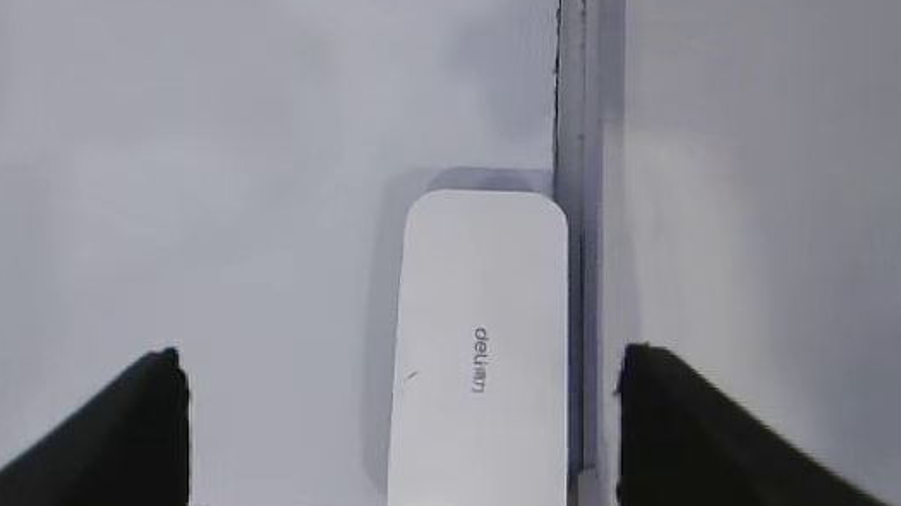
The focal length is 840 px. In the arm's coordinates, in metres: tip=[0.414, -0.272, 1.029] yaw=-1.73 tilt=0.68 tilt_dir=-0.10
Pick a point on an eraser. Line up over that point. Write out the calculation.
Eraser: pixel (477, 374)
Spot straight below the gripper: (415, 424)
Error right in the image ≈ 0.023 m
Error up in the image ≈ 0.017 m
Image right, in the arm's axes = (cos(yaw), sin(yaw)) = (cos(-1.73), sin(-1.73)) = (-0.159, -0.987)
Image up, in the arm's axes = (-sin(yaw), cos(yaw)) = (0.987, -0.159)
Move = error right · image right + error up · image up = 0.023 · (-0.159, -0.987) + 0.017 · (0.987, -0.159) = (0.013, -0.025) m
New position = tip + move = (0.414, -0.272) + (0.013, -0.025) = (0.427, -0.297) m
Distance to move = √(0.013² + (-0.025)²) = 0.028 m
Lined up to begin with (within 0.02 m)? 0.028 ≥ 0.02, so no
